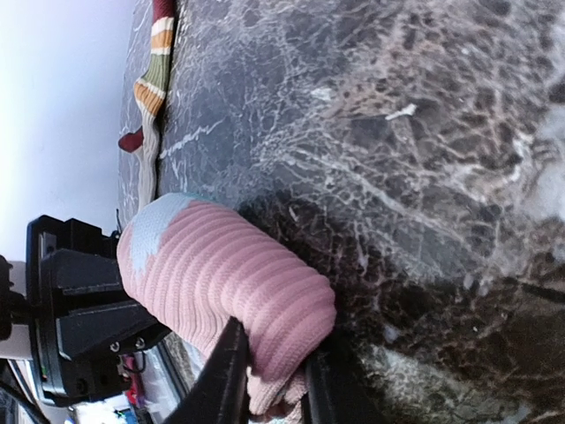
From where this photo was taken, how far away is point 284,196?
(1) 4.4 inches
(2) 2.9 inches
(1) 4.4 inches
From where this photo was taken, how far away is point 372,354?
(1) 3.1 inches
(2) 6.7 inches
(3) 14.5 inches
(1) 3.1 inches
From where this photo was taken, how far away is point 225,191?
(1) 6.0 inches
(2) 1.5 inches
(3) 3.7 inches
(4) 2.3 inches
(1) 6.0 inches
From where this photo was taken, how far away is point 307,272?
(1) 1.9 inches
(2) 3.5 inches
(2) 3.5 inches
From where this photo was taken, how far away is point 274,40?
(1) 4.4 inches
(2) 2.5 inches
(1) 4.4 inches
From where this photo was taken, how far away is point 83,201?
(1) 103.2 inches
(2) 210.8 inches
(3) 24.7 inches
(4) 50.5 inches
(3) 24.7 inches
